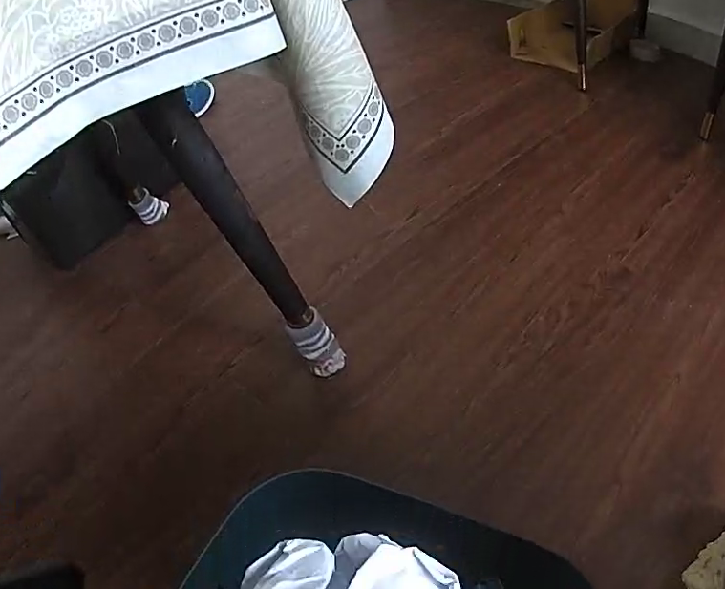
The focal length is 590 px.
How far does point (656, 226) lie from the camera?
0.851 meters

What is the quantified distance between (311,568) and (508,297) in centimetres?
71.3

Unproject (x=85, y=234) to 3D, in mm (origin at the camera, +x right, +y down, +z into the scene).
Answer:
(-501, -132, 995)

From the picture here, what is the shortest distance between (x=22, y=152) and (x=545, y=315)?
2.068 ft

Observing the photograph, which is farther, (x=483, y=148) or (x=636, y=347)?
(x=483, y=148)

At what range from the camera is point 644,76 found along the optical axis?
4.101ft

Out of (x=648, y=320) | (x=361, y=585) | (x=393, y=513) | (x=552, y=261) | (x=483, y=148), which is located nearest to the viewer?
(x=361, y=585)

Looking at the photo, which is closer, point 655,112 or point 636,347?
point 636,347

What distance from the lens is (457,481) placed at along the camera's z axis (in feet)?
1.961

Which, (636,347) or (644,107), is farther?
(644,107)

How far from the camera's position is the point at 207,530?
0.597 meters

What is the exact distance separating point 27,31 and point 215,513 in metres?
0.526

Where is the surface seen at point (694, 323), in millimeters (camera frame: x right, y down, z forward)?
(446, 15, 705)

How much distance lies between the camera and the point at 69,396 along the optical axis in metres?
0.781

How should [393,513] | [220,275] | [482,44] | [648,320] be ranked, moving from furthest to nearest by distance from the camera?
[482,44] → [220,275] → [648,320] → [393,513]

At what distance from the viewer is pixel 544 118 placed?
111.7 cm

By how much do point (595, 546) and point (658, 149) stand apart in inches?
31.62

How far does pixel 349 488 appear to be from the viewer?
316 millimetres

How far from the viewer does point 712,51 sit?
1.274 meters

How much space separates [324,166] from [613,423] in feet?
1.401

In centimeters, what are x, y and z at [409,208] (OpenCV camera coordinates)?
(7.5, -14.1, 94.8)

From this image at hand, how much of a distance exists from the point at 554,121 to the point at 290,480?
3.313 ft

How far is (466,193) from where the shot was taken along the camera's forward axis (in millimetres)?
959
